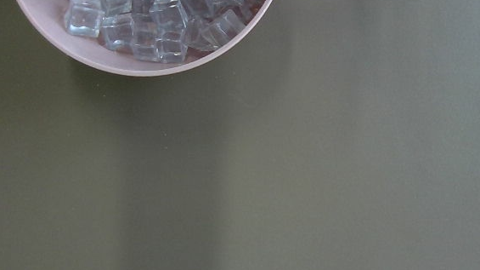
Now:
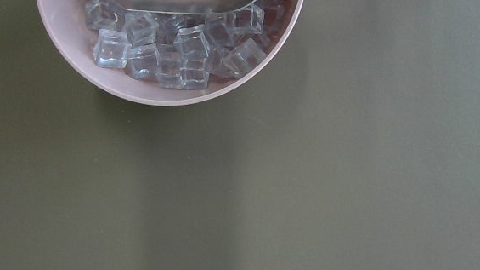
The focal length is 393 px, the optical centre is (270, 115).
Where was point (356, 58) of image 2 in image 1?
[341, 36]
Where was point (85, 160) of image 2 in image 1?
[58, 135]
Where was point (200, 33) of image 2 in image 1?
[178, 2]
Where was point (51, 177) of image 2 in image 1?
[22, 152]
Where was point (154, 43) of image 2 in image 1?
[129, 13]
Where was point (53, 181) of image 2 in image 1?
[24, 156]
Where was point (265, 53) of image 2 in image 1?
[245, 25]
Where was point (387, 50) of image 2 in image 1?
[374, 29]
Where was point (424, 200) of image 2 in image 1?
[405, 184]
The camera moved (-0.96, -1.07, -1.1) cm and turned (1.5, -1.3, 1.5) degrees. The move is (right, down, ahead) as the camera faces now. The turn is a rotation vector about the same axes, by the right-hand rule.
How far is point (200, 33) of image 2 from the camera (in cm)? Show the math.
Same point in image 1: (178, 2)
Lens distortion: small
Without the rotation = (178, 2) rotated by (-1.5, 1.3, -1.5) degrees = (185, 16)
Disparity in y = 16 - 33 = -17 px
Pixels from centre = 16 - 115 = -99 px
Depth = (focal length * move down - pixels from centre * move ahead) / disparity = (393 * (-1.07) - (-99) * (-1.1)) / (-17) = (-420.51 - 108.9) / (-17) = -529.41 / (-17) = 31.1 cm
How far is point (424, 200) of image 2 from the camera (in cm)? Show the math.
Same point in image 1: (405, 184)
Lens distortion: small
Without the rotation = (405, 184) rotated by (-1.5, 1.3, -1.5) degrees = (418, 192)
Disparity in y = 192 - 200 = -8 px, too small to triangulate
Depth ≈ 37.0 cm
